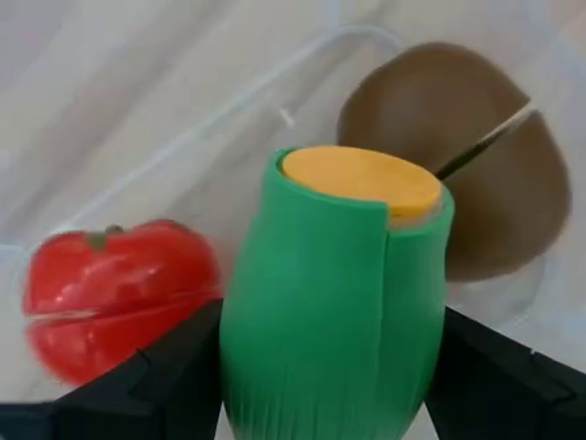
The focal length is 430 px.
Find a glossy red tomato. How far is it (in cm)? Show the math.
Position in the image: (120, 281)
Edge pixels: (28, 336), (195, 231)
Size in pixels = √((195 - 28)² + (336 - 231)²) = 197 px
Actual size ≈ 5.5 cm
Depth = focal length · actual size / size in pixels = 430 · 5.5 / 197 = 12.0 cm
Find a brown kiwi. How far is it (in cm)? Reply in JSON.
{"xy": [439, 97], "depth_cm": 10.2}
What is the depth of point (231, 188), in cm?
15.3
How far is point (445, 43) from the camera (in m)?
0.147
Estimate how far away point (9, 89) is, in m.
0.163
